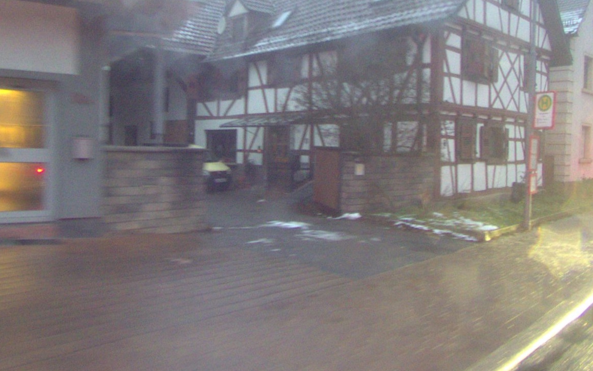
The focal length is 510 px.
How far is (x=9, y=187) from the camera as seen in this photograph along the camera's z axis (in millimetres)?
6565

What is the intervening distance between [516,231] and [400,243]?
3.51 metres

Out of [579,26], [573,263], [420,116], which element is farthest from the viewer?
[579,26]

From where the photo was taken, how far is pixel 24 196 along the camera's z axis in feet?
22.0

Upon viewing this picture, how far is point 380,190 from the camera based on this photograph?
11.8 m

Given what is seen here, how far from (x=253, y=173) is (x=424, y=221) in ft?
28.9

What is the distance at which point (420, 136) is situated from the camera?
14002mm

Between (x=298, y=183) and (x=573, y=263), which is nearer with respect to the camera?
(x=573, y=263)

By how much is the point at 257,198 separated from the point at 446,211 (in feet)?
21.1

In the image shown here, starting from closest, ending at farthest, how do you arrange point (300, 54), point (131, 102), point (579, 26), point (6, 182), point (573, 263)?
point (6, 182) < point (573, 263) < point (300, 54) < point (579, 26) < point (131, 102)

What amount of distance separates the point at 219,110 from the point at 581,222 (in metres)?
12.1

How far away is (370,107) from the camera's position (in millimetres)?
12520

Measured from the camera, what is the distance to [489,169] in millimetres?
15919

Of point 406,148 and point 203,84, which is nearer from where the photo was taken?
point 406,148

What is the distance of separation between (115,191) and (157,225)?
37.5 inches

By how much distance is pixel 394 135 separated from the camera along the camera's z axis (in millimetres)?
13269

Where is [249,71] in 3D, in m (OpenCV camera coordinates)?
(-1.75, -4.00, 18.47)

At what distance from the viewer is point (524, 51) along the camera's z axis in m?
17.4

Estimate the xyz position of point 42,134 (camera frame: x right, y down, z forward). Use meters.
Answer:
(-3.61, -0.70, 6.75)

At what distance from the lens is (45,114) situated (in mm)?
6817

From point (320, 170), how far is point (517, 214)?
469 cm

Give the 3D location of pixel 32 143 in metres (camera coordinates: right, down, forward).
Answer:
(-3.71, -0.56, 6.67)

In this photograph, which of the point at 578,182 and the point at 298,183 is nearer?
the point at 298,183
